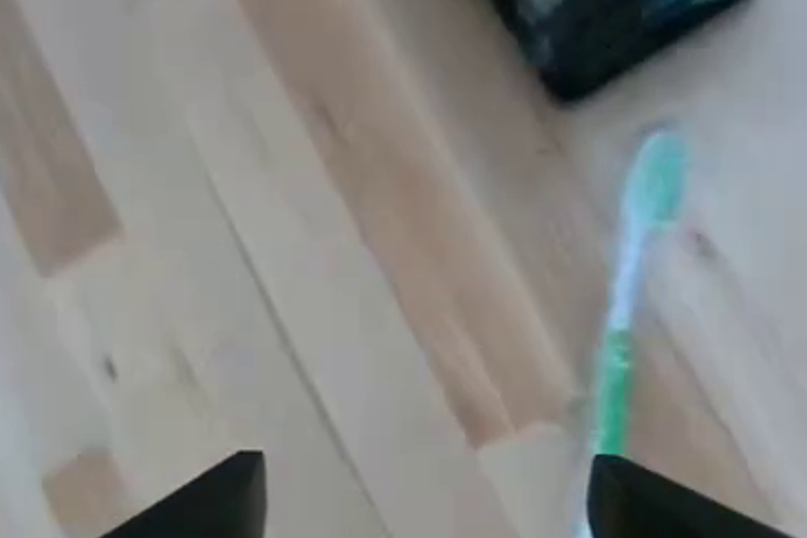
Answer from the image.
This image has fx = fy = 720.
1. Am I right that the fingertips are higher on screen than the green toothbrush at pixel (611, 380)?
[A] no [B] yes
[A]
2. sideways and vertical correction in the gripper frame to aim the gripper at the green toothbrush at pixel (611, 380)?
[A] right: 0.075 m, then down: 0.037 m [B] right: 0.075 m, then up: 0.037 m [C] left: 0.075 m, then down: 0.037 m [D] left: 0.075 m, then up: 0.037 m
[A]
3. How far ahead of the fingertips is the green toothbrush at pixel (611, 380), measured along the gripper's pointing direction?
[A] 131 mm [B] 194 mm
[A]
